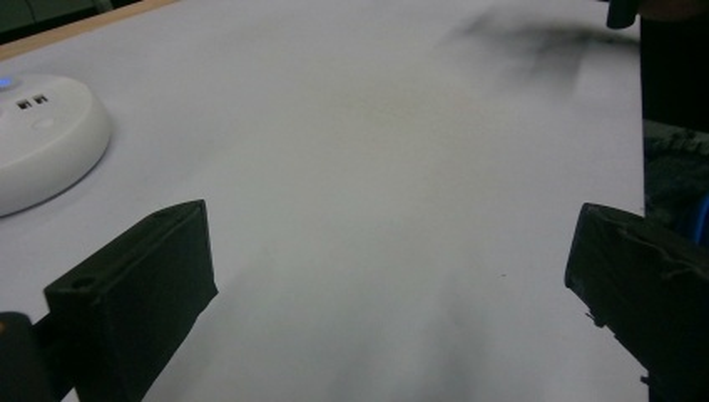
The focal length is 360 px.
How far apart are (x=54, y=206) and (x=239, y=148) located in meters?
0.107

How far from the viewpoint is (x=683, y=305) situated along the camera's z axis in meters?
0.062

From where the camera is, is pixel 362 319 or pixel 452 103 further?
pixel 452 103

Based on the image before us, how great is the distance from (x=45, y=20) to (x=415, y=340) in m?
1.843

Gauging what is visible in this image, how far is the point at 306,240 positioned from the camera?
0.626 feet

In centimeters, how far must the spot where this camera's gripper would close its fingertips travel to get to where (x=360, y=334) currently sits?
7.2

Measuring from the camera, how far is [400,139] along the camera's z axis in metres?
0.255

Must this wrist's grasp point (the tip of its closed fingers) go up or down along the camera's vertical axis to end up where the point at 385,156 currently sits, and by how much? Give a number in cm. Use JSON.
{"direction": "up", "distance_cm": 3.2}

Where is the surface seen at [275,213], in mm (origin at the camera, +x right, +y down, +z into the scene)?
(-44, 7, 203)

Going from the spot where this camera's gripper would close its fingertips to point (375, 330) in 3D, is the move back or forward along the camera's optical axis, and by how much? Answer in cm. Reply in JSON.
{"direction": "forward", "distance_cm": 4.6}

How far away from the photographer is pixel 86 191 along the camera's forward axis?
0.209 m

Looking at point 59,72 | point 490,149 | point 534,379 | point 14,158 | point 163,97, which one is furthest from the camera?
point 59,72

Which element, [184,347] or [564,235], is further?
[564,235]

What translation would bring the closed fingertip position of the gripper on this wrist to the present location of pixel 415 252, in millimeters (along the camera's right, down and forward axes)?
(22, 24, 76)

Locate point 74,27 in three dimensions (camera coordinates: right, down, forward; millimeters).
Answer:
(-329, -204, 423)

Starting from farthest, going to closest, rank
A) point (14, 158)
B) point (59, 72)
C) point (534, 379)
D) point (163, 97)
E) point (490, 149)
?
1. point (59, 72)
2. point (163, 97)
3. point (490, 149)
4. point (14, 158)
5. point (534, 379)

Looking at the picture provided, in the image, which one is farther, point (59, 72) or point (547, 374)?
point (59, 72)

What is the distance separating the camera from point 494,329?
0.160 metres

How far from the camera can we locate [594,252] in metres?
0.080

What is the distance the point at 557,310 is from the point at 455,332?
0.051m

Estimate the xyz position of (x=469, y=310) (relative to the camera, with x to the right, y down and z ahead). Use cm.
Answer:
(5.2, 5.0, 16.6)

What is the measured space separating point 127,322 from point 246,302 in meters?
0.106

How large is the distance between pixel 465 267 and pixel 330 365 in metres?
0.082

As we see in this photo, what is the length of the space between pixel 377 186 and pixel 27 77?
242mm

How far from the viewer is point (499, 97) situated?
29.9 centimetres

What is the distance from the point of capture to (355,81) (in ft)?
1.022

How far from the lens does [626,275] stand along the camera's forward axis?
7.2 cm
